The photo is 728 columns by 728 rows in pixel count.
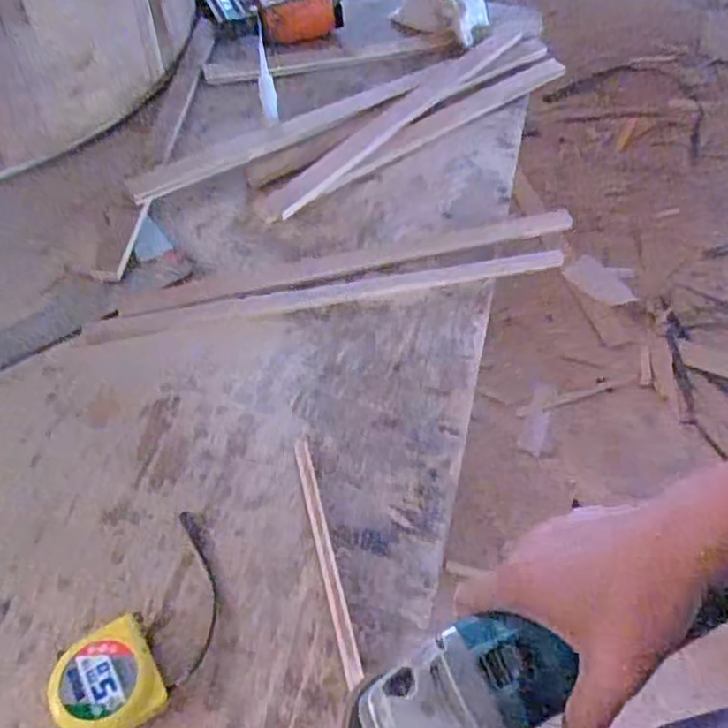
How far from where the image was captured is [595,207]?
2124 millimetres

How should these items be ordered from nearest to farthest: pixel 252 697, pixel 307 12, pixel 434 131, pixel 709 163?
pixel 252 697, pixel 434 131, pixel 307 12, pixel 709 163

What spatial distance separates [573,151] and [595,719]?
2.140 meters

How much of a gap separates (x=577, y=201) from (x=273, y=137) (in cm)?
157.8

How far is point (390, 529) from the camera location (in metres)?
0.542

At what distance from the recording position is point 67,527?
0.547 meters

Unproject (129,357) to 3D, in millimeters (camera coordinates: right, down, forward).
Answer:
(-219, -6, 633)

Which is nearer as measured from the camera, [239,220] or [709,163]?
[239,220]

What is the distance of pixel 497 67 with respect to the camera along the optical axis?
2.995 ft

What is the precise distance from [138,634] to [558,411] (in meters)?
1.332

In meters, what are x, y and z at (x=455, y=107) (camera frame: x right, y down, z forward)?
(0.114, -0.321, 0.849)

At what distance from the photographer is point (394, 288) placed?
0.679 meters

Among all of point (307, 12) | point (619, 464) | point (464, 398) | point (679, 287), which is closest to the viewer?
point (464, 398)

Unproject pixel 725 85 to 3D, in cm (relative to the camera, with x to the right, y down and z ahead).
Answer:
(121.9, -93.9, 228.4)

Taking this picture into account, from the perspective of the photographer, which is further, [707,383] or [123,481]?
[707,383]

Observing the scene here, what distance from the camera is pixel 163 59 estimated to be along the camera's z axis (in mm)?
843

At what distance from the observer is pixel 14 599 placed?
1.680ft

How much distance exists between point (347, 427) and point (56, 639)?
27.5 centimetres

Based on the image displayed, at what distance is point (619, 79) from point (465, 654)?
7.669ft

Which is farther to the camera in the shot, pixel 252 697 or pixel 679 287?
pixel 679 287

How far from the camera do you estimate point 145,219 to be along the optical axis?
705 mm

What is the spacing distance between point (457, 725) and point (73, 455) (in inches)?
15.43

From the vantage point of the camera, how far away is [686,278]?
1.889m
